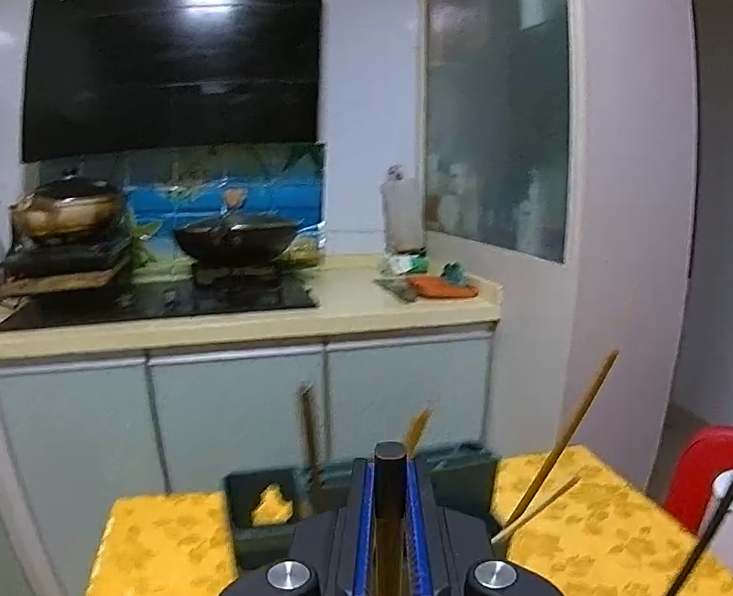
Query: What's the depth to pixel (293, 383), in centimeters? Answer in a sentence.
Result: Pixel (293, 383) sits 105.2 centimeters from the camera.
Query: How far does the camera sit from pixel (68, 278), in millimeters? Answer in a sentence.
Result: The camera sees pixel (68, 278) at a depth of 984 millimeters.
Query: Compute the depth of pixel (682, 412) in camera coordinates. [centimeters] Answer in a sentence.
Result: The estimated depth of pixel (682, 412) from the camera is 212.4 centimeters.
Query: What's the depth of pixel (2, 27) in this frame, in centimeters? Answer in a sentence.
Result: The distance between the lens and pixel (2, 27) is 115.3 centimeters.
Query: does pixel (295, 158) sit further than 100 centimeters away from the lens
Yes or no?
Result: yes
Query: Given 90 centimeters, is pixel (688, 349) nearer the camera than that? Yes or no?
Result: no
